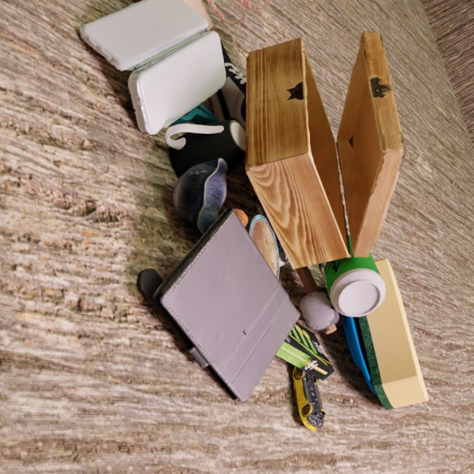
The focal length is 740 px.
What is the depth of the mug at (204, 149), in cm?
107.5
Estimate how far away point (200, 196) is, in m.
1.004
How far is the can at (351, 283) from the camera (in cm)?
120.1
